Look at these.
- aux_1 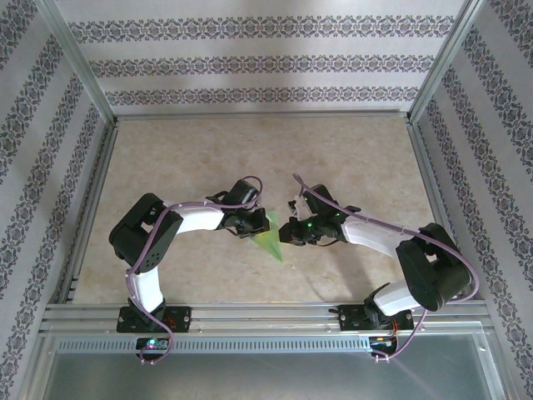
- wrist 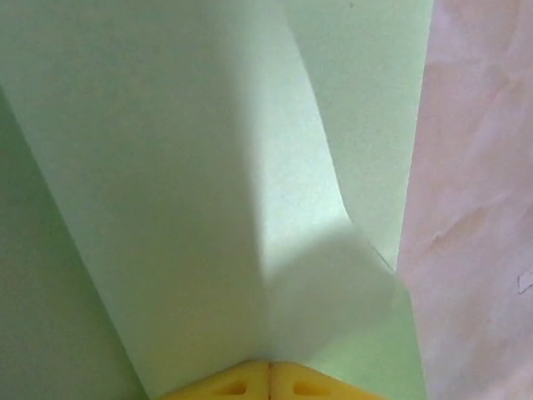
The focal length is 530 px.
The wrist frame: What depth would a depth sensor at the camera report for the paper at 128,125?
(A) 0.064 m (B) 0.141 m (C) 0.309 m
A
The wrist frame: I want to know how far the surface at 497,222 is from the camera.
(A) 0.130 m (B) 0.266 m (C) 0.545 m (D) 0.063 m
A
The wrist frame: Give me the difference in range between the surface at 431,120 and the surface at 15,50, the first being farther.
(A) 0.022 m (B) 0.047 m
B
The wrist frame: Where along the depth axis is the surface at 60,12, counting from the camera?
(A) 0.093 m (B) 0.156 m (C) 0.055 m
C
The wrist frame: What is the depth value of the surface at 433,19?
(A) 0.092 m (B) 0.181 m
A
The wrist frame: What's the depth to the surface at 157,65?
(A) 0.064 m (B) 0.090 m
A
